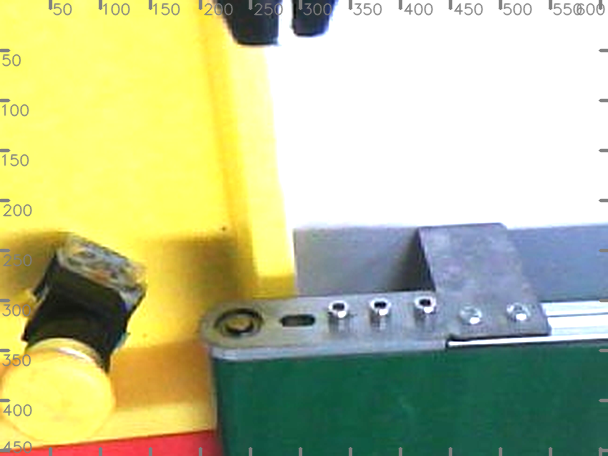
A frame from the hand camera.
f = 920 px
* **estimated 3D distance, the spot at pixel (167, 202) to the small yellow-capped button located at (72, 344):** 0.07 m
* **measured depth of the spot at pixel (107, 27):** 0.31 m
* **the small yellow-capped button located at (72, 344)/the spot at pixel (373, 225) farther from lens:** The spot at pixel (373, 225)
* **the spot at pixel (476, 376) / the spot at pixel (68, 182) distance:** 0.16 m
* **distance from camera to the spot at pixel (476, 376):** 0.31 m
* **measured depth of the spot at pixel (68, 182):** 0.34 m
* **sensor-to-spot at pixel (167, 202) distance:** 0.35 m
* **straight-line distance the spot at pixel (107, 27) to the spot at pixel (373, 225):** 0.12 m
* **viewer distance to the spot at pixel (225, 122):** 0.32 m
